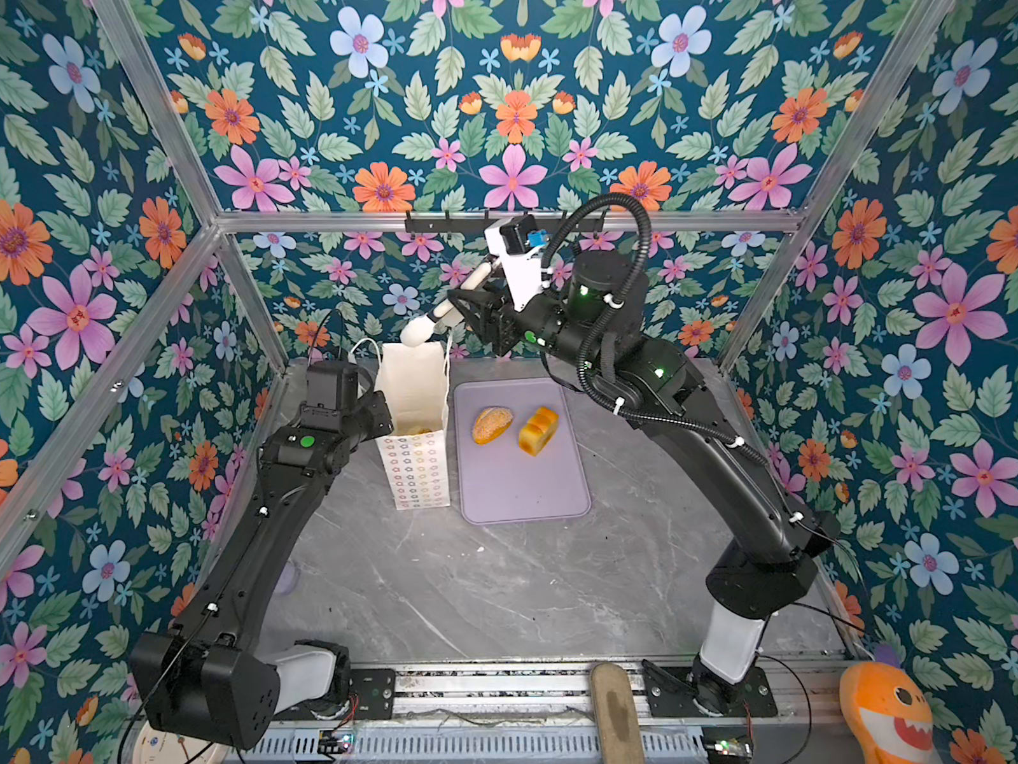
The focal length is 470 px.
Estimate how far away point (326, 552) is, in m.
0.92
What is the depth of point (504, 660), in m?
0.80
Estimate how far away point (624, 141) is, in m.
0.84
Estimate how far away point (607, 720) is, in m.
0.71
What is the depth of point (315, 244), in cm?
100.7
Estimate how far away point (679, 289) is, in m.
1.10
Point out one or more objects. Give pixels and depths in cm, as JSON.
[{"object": "oval brown bread roll", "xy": [490, 423], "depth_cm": 103.8}, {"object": "yellow loaf bread", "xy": [536, 436], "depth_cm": 100.1}, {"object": "purple flat lid", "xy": [289, 578], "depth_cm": 85.7}, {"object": "wooden brush handle", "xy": [619, 733], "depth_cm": 69.1}, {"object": "orange shark plush toy", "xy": [889, 713], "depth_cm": 65.8}, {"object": "purple cutting mat", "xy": [497, 481], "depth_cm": 99.8}]
